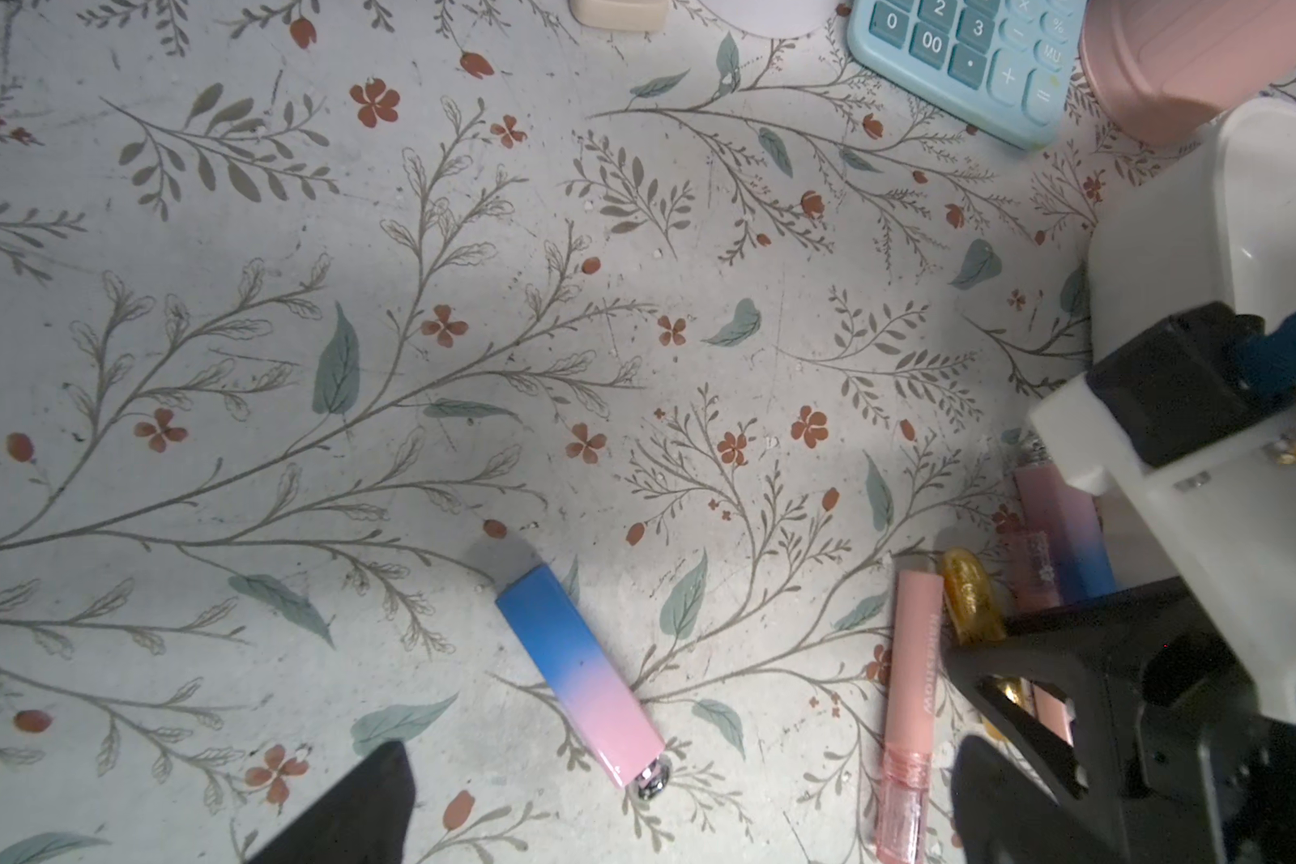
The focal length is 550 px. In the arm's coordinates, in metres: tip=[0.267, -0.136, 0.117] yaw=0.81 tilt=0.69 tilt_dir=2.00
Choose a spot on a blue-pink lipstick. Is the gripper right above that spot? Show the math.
Blue-pink lipstick: at (578, 674)
Where the gripper would land: (602, 671)
Gap right in the picture ~ -0.007 m
Gap up in the picture ~ 0.000 m
Picture right, in the arm's axes = (cos(yaw), sin(yaw)) = (cos(0.81), sin(0.81)) = (0.689, 0.724)
Picture up, in the arm's axes = (-sin(yaw), cos(yaw)) = (-0.724, 0.689)
Move = gap right * picture right + gap up * picture up = -0.007 * (0.689, 0.724) + 0.000 * (-0.724, 0.689) = (-0.005, -0.005) m
Goal = tip + move = (0.267, -0.136) + (-0.005, -0.005) = (0.262, -0.141) m
Distance to move = sqrt((-0.005)**2 + (-0.005)**2) = 0.007 m
Lined up (within 0.02 m)? 0.007 < 0.02, so yes
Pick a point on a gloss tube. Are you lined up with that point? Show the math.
Gloss tube: at (910, 721)
Where the gripper would land: (602, 671)
Gap right in the picture ~ 0.120 m
Gap up in the picture ~ -0.026 m
Picture right, in the arm's axes = (cos(yaw), sin(yaw)) = (cos(0.81), sin(0.81)) = (0.689, 0.724)
Picture up, in the arm's axes = (-sin(yaw), cos(yaw)) = (-0.724, 0.689)
Move = gap right * picture right + gap up * picture up = 0.120 * (0.689, 0.724) + (-0.026) * (-0.724, 0.689) = (0.102, 0.069) m
Goal = tip + move = (0.267, -0.136) + (0.102, 0.069) = (0.369, -0.067) m
Distance to move = sqrt(0.102**2 + 0.069**2) = 0.123 m
Lined up (within 0.02 m)? 0.123 >= 0.02, so no
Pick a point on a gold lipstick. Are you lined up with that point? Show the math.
Gold lipstick: at (965, 593)
Where the gripper would land: (602, 671)
Gap right in the picture ~ 0.147 m
Gap up in the picture ~ 0.018 m
Picture right, in the arm's axes = (cos(yaw), sin(yaw)) = (cos(0.81), sin(0.81)) = (0.689, 0.724)
Picture up, in the arm's axes = (-sin(yaw), cos(yaw)) = (-0.724, 0.689)
Move = gap right * picture right + gap up * picture up = 0.147 * (0.689, 0.724) + 0.018 * (-0.724, 0.689) = (0.088, 0.119) m
Goal = tip + move = (0.267, -0.136) + (0.088, 0.119) = (0.355, -0.017) m
Distance to move = sqrt(0.088**2 + 0.119**2) = 0.148 m
Lined up (within 0.02 m)? 0.148 >= 0.02, so no
